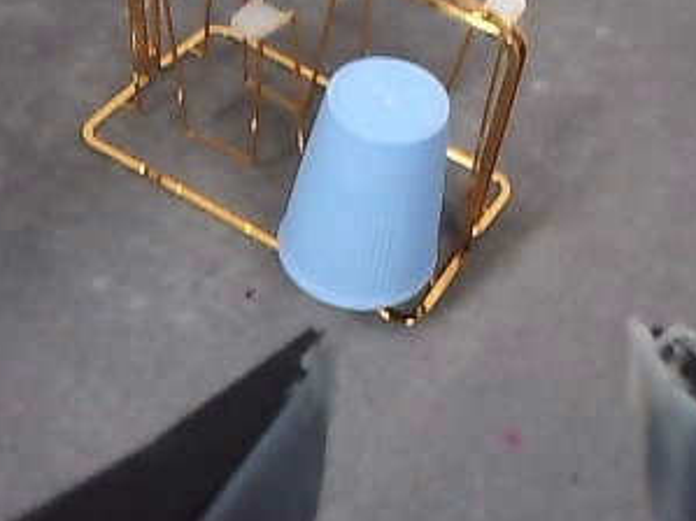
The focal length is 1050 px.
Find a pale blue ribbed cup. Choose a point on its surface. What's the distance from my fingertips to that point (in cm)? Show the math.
Where the fingertips would meet: at (502, 354), depth: about 13.4 cm
Pale blue ribbed cup: at (357, 236), depth: about 48.9 cm
Ahead = object depth - fingertip depth = 48.9 - 13.4 = 35.5 cm
Right of the fingertips: about -6.8 cm
Down from the fingertips: about 1.3 cm
Straight-line distance = sqrt(ahead^2 + right^2 + down^2) = sqrt(35.5^2 + (-6.8)^2 + 1.3^2) = 36.2 cm
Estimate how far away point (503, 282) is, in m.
0.596
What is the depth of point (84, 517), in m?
0.082
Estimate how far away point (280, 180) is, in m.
0.609
